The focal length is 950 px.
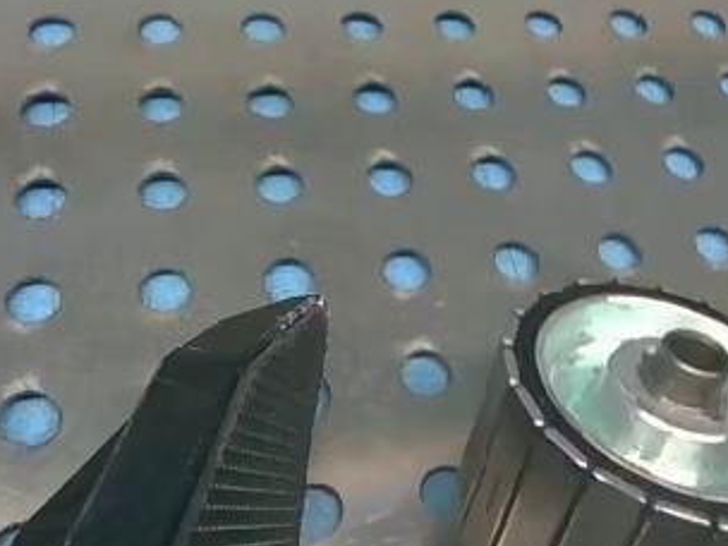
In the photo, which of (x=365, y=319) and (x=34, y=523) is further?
(x=365, y=319)

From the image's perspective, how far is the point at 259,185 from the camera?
0.173 m

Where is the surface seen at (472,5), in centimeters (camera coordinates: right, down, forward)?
(2.3, -5.8, 20.1)

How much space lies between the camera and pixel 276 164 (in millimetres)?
174

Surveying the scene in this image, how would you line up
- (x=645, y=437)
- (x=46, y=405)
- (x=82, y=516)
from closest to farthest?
(x=82, y=516) < (x=645, y=437) < (x=46, y=405)

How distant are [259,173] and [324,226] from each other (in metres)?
0.016

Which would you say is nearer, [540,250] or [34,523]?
[34,523]

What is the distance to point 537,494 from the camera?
0.109 m

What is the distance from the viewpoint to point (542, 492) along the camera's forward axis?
4.28 inches

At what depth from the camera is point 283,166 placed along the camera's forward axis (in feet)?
0.572

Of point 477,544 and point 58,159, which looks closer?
point 477,544

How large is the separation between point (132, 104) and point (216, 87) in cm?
1.6

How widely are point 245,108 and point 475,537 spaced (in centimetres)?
9.4

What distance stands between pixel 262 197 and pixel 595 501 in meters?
0.088

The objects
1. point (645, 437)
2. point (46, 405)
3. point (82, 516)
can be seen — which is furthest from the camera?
point (46, 405)

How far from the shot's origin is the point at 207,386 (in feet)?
0.254

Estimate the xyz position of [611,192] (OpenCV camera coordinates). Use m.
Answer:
(0.047, -0.015, 0.177)

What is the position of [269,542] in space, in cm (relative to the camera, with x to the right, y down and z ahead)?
(-0.8, 2.3, 8.3)

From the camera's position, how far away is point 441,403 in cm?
15.1

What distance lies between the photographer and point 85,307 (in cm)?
15.7

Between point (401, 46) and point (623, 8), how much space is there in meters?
0.054

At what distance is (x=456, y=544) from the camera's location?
0.451 feet

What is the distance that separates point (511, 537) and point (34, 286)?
8.9 cm
